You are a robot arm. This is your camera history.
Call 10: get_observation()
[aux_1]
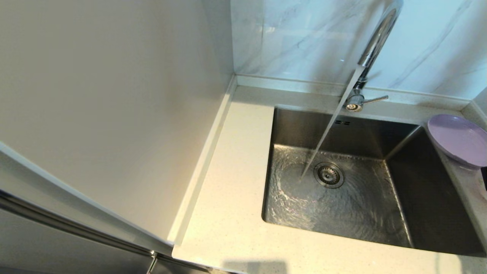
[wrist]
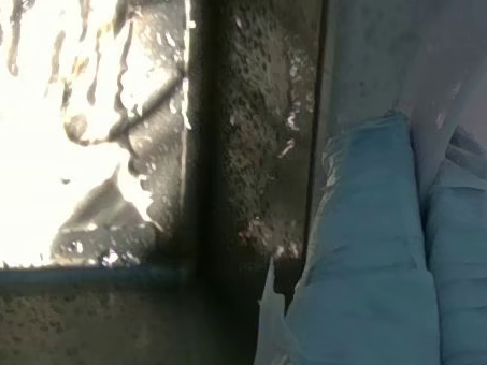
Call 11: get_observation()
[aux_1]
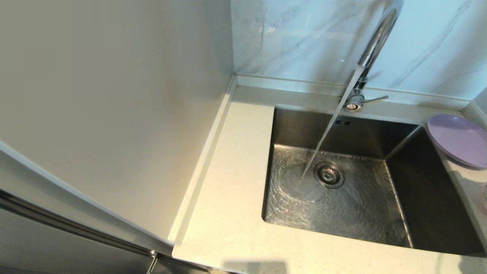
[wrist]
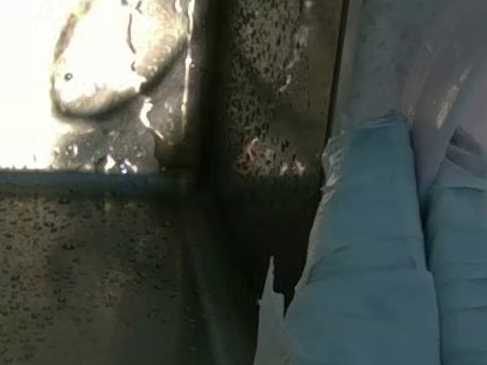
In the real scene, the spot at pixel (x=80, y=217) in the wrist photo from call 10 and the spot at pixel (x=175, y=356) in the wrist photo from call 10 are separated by 100 mm, point to point.
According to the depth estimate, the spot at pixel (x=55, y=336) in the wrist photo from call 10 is 360 mm from the camera.
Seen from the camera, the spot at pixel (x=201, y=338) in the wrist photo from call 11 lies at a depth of 282 mm.
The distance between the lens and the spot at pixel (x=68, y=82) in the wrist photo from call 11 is 376 mm.
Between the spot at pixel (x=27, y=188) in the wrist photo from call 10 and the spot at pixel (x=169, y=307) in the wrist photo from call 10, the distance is 99 mm.
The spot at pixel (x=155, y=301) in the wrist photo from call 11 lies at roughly 302 mm from the camera.
